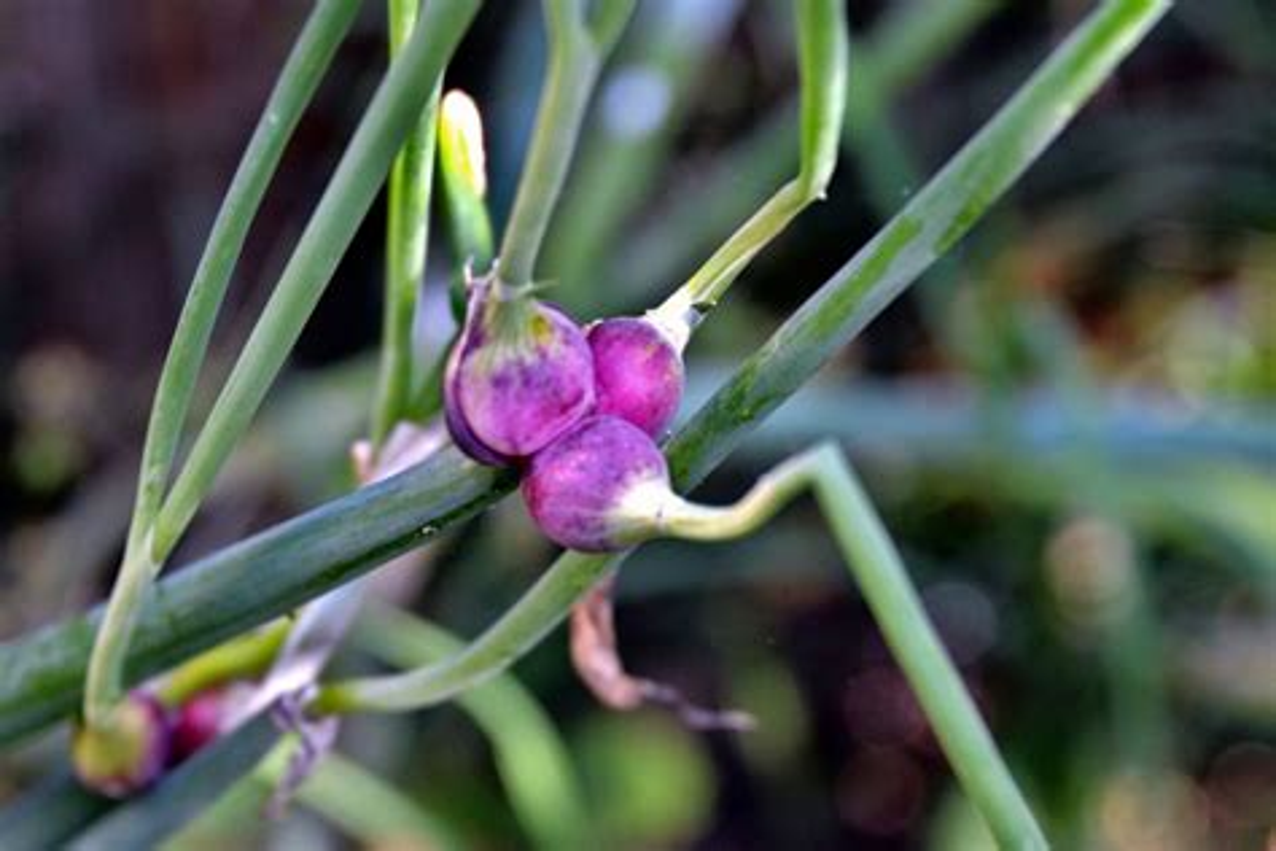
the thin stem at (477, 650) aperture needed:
0.004 m.
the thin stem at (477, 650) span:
0.034 m.
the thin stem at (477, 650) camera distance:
0.292 m.
